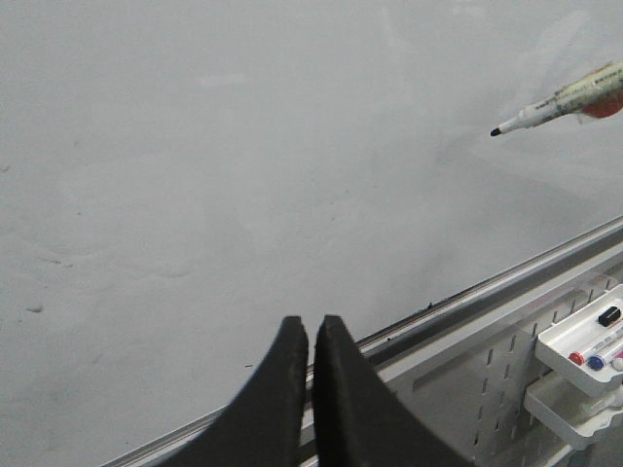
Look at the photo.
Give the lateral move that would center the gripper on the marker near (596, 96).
17.0 cm right
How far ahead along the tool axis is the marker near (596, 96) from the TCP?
19.1 cm
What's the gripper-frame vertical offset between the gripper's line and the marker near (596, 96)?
3.7 cm up
